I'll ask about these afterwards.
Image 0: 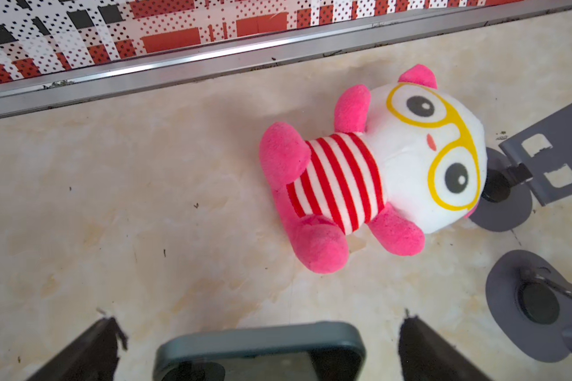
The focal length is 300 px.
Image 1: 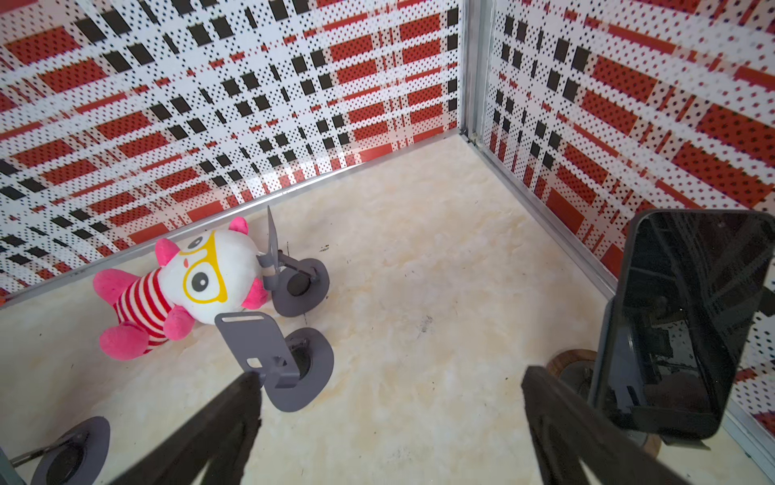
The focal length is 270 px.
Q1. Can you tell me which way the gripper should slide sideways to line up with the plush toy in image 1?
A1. Left.

